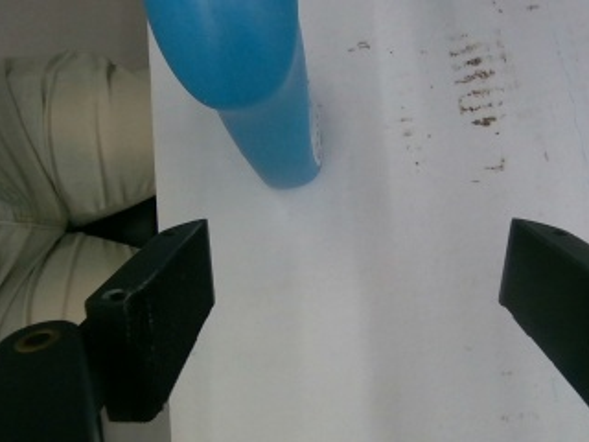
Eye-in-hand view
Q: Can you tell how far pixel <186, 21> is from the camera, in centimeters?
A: Maybe 12.6 cm.
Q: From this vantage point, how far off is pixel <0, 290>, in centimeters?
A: It's 43.0 cm away.
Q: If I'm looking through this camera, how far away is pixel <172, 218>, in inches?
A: 11.5 in from the camera.
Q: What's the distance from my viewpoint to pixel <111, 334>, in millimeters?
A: Close to 69 mm.
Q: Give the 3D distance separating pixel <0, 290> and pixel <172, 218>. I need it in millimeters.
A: Just about 265 mm.
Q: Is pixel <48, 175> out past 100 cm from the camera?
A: no
